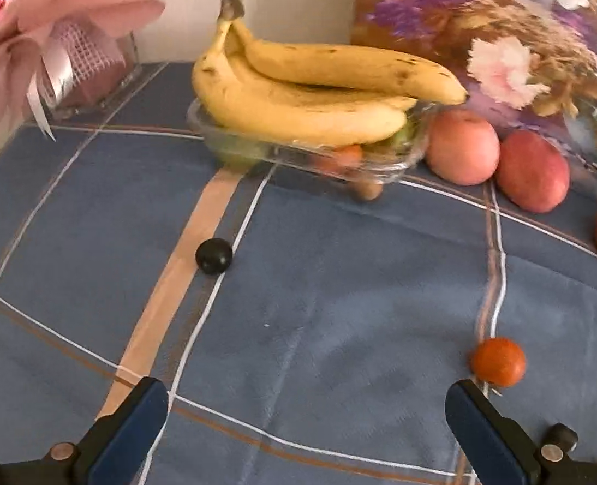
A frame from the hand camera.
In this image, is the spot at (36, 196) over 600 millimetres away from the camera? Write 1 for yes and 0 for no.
0

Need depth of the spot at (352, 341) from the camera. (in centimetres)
20.8 centimetres

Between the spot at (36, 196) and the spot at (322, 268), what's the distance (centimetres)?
32.4 centimetres

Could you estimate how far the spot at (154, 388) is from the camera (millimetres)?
89 millimetres

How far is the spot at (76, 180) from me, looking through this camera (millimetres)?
298 millimetres

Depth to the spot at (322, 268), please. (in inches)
9.3 inches

